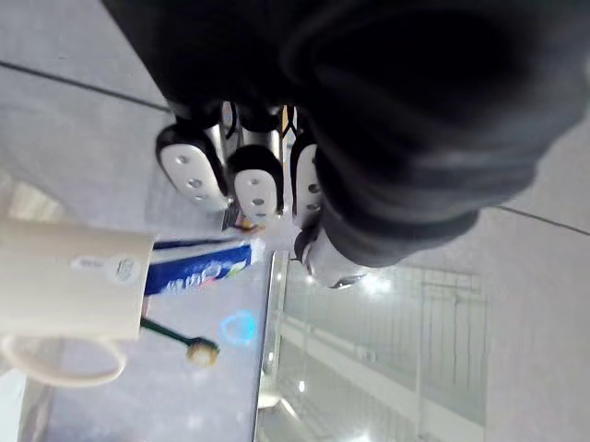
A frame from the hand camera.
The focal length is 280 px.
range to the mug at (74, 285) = 9 cm
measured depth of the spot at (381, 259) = 10 cm
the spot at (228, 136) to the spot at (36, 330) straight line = 9 cm
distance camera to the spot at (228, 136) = 11 cm
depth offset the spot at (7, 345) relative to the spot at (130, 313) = 4 cm
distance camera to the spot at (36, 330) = 9 cm
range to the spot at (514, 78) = 5 cm
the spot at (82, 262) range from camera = 9 cm
